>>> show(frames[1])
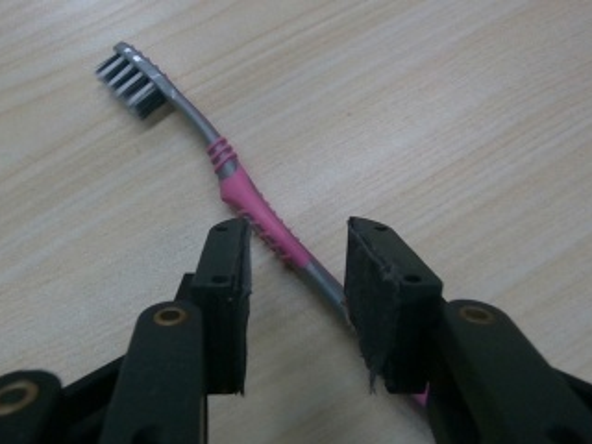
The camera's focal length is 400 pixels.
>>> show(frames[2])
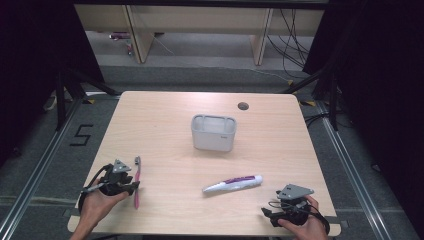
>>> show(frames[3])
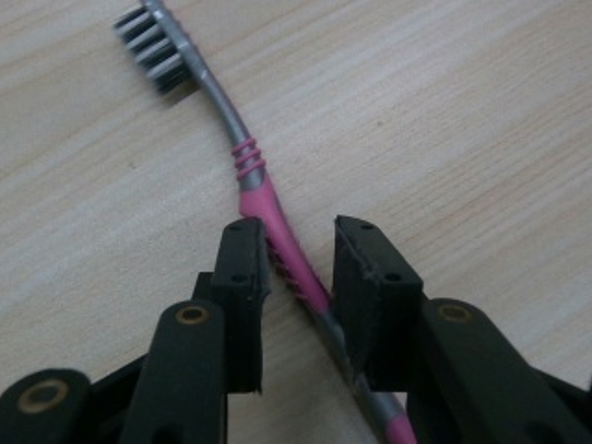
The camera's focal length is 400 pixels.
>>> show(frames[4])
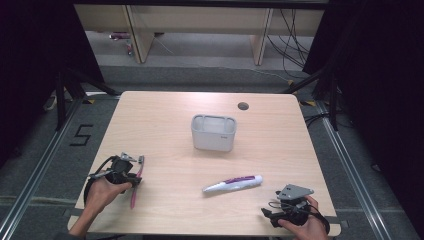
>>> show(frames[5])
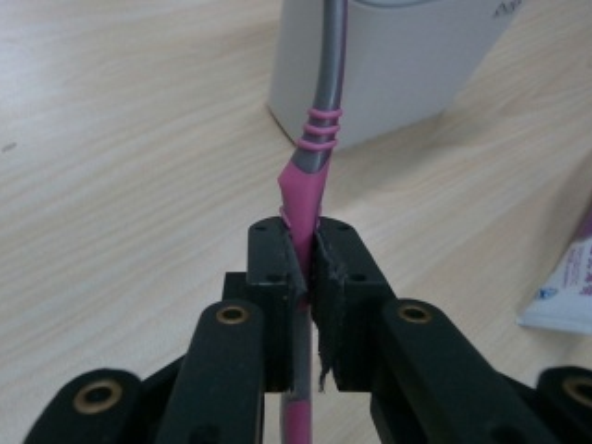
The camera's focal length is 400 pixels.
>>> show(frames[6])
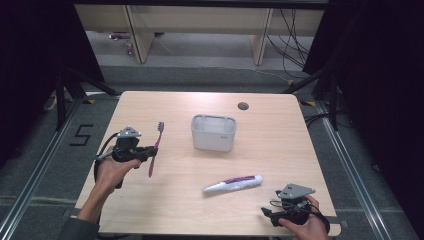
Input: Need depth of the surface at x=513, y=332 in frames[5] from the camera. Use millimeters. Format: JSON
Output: {"estimate_mm": 240}
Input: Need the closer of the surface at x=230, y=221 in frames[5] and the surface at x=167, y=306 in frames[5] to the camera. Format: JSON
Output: {"estimate": "surface at x=167, y=306 in frames[5]"}
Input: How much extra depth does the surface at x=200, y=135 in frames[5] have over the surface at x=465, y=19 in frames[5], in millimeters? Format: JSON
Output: {"estimate_mm": 38}
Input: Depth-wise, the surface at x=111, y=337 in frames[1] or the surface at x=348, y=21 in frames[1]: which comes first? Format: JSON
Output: {"estimate": "surface at x=111, y=337 in frames[1]"}
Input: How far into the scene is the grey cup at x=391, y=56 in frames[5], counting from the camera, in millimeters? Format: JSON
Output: {"estimate_mm": 219}
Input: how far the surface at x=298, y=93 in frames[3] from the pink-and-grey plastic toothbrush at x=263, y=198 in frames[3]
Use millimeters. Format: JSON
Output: {"estimate_mm": 38}
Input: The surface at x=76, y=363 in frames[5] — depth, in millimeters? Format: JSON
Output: {"estimate_mm": 181}
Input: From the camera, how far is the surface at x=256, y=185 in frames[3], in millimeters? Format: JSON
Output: {"estimate_mm": 114}
